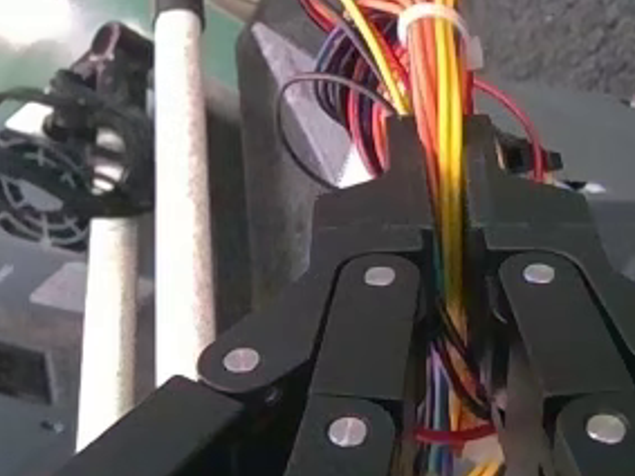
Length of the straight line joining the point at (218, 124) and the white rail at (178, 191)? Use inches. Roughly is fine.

~3 in

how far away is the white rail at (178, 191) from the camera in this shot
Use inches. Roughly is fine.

~21 in

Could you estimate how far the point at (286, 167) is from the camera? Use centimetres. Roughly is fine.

~56 cm

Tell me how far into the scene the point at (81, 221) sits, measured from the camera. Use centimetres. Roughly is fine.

~58 cm

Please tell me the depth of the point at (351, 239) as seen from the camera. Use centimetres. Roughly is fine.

~13 cm

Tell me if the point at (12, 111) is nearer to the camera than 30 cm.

No

